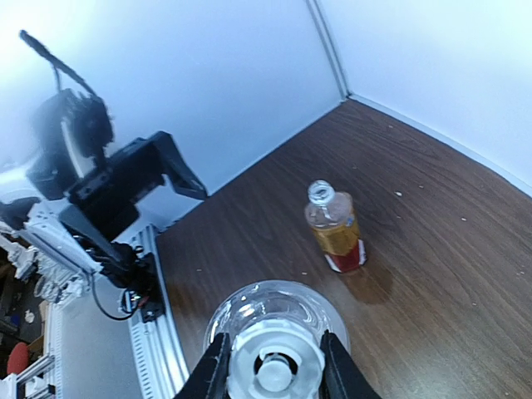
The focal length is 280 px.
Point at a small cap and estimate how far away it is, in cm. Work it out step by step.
Location: (320, 190)
Edges: (308, 192), (334, 192)
Span in the image = 334 − 308 = 26 px
True span ≈ 3.4 cm
Distance from the camera = focal length × true span / span in the image = 280 × 3.4 / 26 = 36.6 cm
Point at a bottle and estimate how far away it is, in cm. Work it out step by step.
Location: (329, 212)
Edges: (312, 231), (356, 219)
Span in the image = √((356 − 312)² + (231 − 219)²) = 46 px
True span ≈ 6.4 cm
Distance from the camera = focal length × true span / span in the image = 280 × 6.4 / 46 = 39.0 cm
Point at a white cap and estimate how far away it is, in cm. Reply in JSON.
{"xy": [278, 359], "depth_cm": 7.0}
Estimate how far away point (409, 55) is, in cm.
49.8
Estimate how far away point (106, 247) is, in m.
0.202
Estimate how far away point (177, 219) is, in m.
0.780
